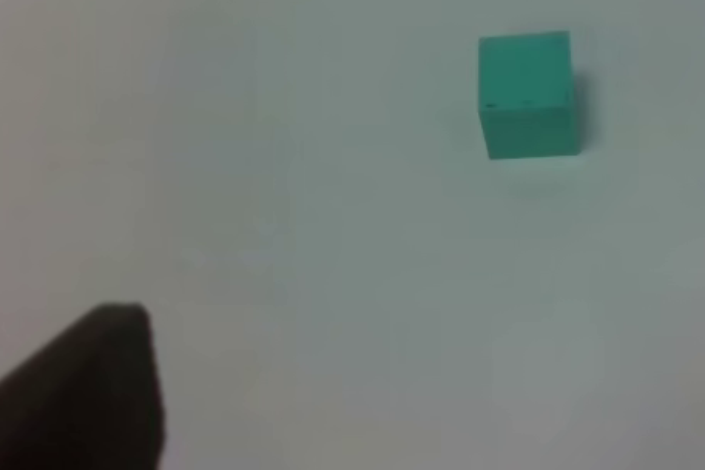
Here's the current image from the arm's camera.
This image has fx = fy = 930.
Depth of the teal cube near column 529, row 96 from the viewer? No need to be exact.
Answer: 0.39 metres
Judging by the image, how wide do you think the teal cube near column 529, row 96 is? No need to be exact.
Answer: 0.04 metres
